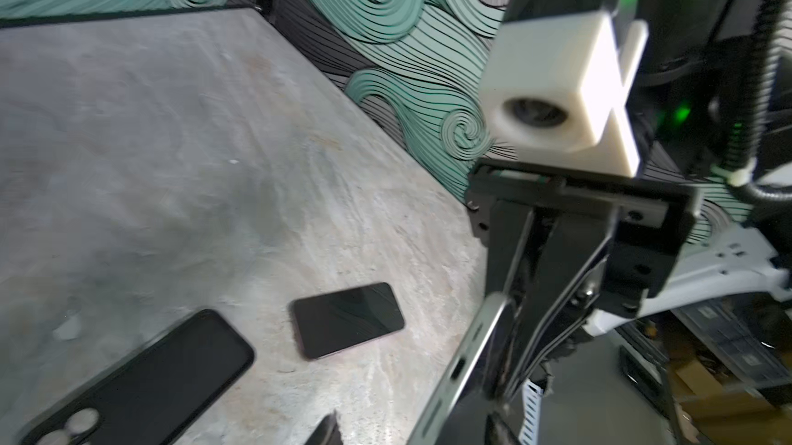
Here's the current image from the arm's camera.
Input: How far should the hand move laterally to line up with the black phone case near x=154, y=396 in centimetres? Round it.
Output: left by 22
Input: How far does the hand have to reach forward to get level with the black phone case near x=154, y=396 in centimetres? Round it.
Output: 13
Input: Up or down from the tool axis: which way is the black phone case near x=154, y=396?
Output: down
